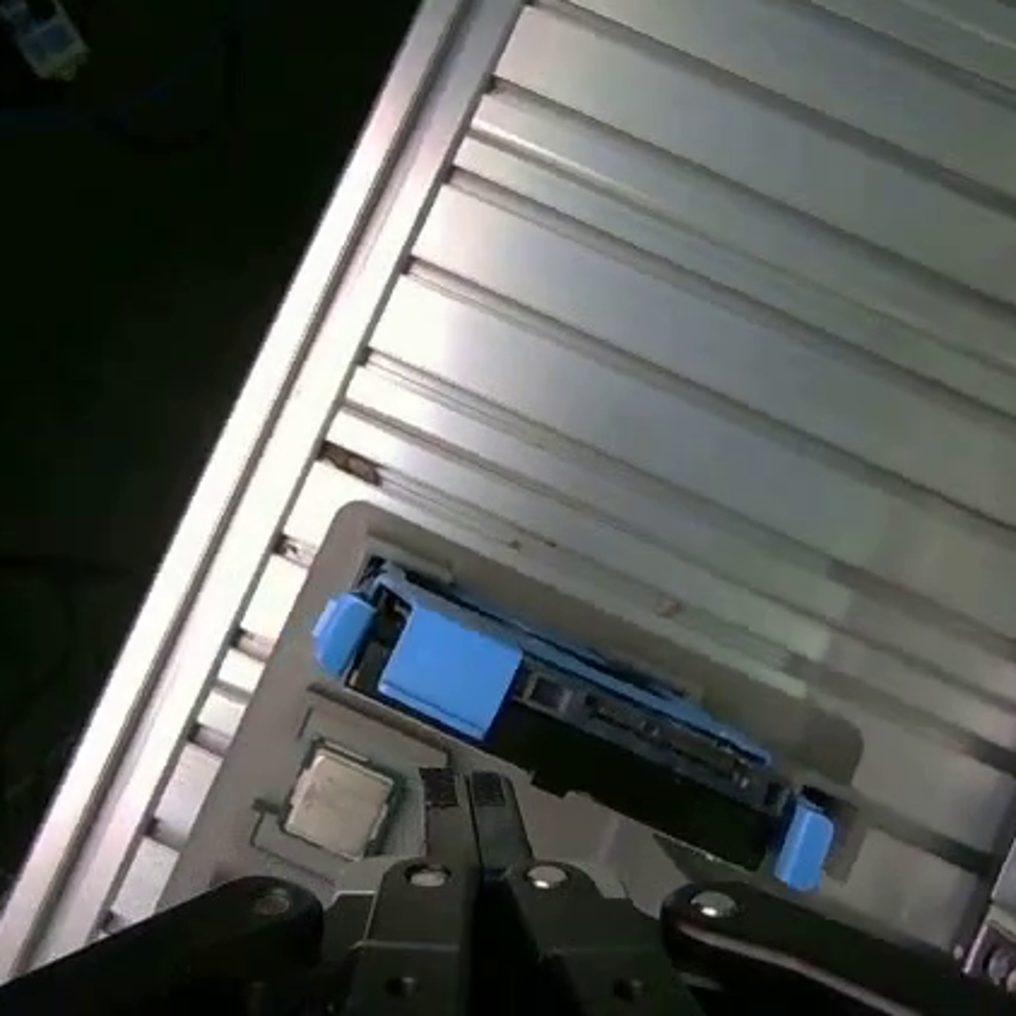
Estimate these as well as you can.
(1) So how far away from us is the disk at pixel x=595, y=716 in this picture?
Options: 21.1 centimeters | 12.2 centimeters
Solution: 21.1 centimeters
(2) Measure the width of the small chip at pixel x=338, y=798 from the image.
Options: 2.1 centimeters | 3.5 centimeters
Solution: 3.5 centimeters
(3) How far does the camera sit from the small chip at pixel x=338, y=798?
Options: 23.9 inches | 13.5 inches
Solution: 13.5 inches
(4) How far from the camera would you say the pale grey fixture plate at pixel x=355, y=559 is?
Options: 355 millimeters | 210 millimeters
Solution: 355 millimeters
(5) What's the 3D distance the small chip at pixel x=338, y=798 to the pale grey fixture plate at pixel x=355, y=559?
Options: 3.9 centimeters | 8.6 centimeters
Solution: 8.6 centimeters
